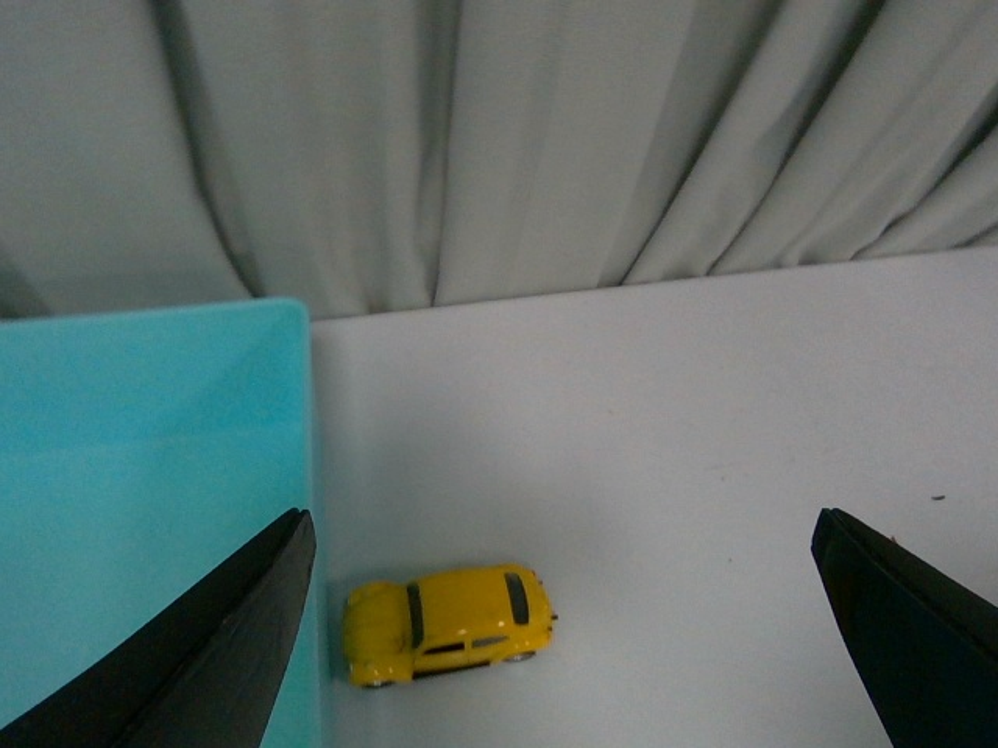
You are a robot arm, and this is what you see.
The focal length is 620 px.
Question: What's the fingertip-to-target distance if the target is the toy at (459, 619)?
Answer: 20.9 cm

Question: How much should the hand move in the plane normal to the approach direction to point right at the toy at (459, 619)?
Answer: left 2.7 cm / down 17.1 cm

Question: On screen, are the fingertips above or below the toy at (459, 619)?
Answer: above

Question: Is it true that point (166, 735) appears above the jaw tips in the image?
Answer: no

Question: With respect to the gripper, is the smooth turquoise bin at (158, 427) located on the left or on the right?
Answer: left

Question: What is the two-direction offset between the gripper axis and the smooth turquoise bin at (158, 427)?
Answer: left 20.6 cm / down 13.3 cm

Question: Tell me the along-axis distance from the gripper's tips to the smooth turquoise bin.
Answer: 22.1 cm

